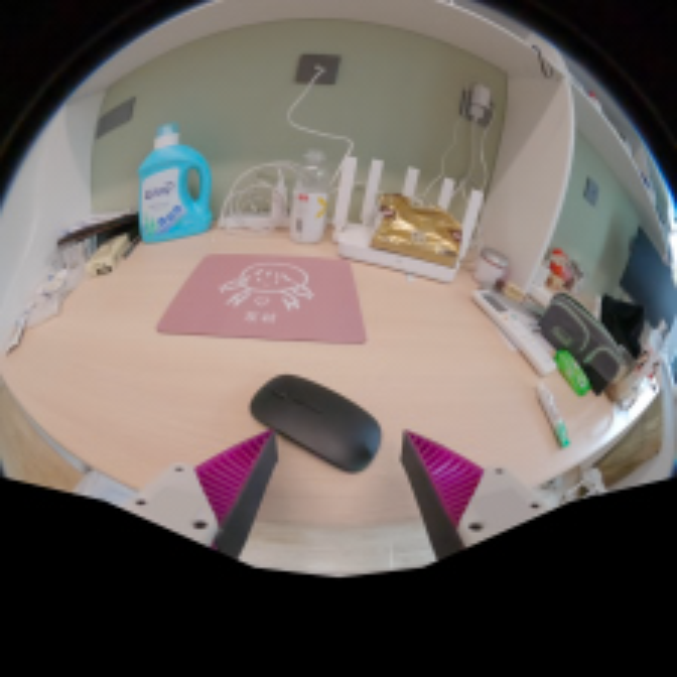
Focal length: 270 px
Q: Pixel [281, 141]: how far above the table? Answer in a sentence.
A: Its height is 20.1 cm.
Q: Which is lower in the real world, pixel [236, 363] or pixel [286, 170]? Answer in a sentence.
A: Pixel [236, 363] is lower.
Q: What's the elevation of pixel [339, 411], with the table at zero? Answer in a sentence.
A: It's 2.3 cm up.
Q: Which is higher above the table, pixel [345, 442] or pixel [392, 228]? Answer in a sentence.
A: It's pixel [392, 228].
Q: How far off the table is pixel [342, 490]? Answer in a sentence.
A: It's 0.0 cm up.
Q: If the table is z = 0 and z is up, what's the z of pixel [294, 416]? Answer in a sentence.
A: It's 2.0 cm up.
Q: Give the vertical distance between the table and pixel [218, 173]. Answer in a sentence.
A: Its height is 12.6 cm.
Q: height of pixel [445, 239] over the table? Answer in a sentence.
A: Its height is 8.2 cm.
